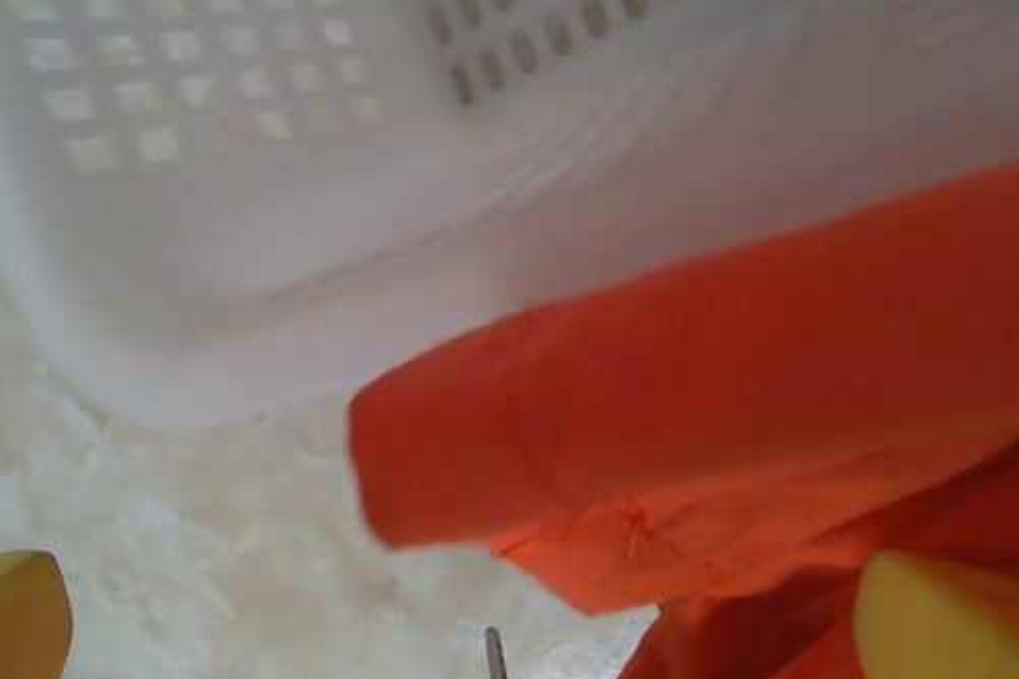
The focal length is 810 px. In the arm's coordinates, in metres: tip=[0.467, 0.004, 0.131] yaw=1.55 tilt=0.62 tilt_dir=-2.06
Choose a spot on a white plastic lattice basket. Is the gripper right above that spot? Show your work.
White plastic lattice basket: pixel (212, 95)
Spot straight below the gripper: (719, 362)
Offset right in the picture ≈ -0.091 m
Offset up in the picture ≈ 0.060 m
Picture right, in the arm's axes = (cos(yaw), sin(yaw)) = (cos(1.55), sin(1.55)) = (0.021, 1.000)
Picture up, in the arm's axes = (-sin(yaw), cos(yaw)) = (-1.000, 0.021)
Move = offset right × picture right + offset up × picture up = -0.091 × (0.021, 1.000) + 0.060 × (-1.000, 0.021) = (-0.062, -0.090) m
New position = tip + move = (0.467, 0.004) + (-0.062, -0.090) = (0.405, -0.086) m
Distance to move = √((-0.062)² + (-0.090)²) = 0.109 m
Lined up (within 0.02 m)? 0.109 ≥ 0.02, so no
